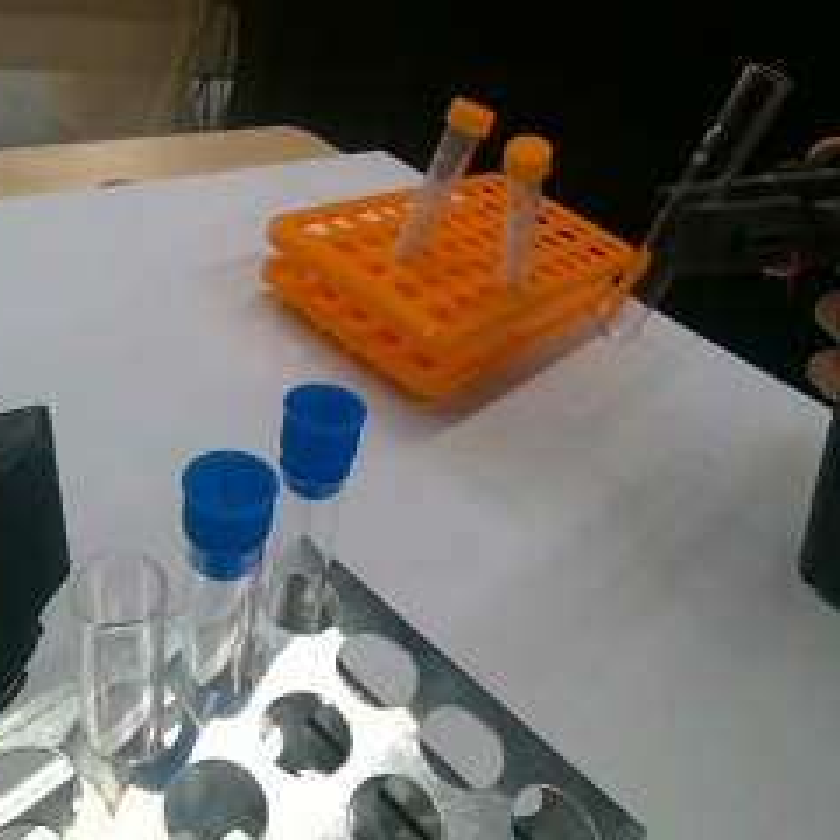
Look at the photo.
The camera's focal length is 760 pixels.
Question: Find which of the orange-capped tube at (470,117) and the blue cap at (323,414) lies farther from the camera. Answer in a sentence.
Answer: Between the orange-capped tube at (470,117) and the blue cap at (323,414), the greater distance from the camera belongs to the orange-capped tube.

Question: Compared to 0.032 m, is the blue cap at (323,414) wider? True or false?
Answer: False

Question: What does the blue cap at (323,414) measure lengthwise? Answer in a sentence.
Answer: Physically, the blue cap at (323,414) is about 0.021 m in length.

Question: In three-dimensional space, how far apart are the blue cap at (323,414) and the orange-capped tube at (470,117)? Answer in a sentence.
Answer: Measured in 3D, the distance from the blue cap at (323,414) to the orange-capped tube at (470,117) is 0.249 m.

